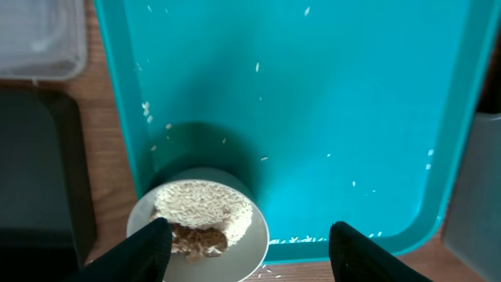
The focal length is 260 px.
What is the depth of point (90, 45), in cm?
20.2
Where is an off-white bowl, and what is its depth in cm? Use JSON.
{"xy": [230, 267], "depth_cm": 25.0}
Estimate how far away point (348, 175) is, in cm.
25.5
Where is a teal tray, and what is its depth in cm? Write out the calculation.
Pixel: (352, 106)
Edges: (123, 131), (467, 131)
Size in pixels = 467 - 123 = 344 px
Physical size ≈ 30.7 cm
Distance = focal length * physical size / size in pixels = 260 * 30.7 / 344 = 23.2 cm
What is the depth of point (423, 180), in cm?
26.1
